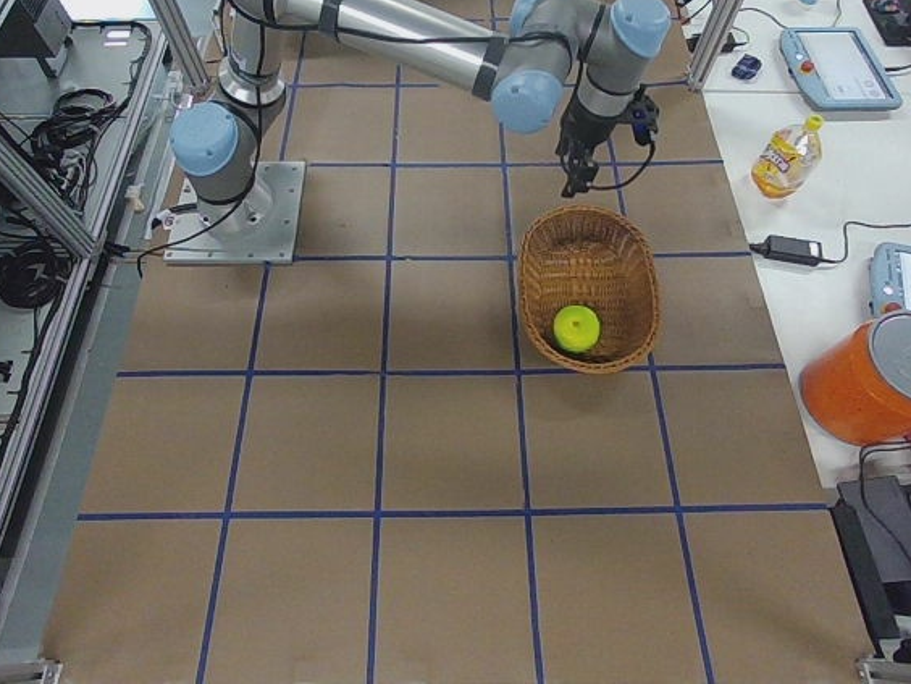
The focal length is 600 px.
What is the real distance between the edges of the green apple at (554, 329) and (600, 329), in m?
0.08
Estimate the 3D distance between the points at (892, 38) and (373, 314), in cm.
158.9
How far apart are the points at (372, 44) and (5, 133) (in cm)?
139.4
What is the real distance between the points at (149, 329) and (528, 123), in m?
0.81
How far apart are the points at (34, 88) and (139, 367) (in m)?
1.91
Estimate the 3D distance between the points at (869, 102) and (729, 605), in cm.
124.4
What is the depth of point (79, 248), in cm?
194.2
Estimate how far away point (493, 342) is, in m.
1.09
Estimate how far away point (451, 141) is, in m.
1.33
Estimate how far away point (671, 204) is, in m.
1.24
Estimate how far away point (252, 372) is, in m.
1.07
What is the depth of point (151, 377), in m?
1.06
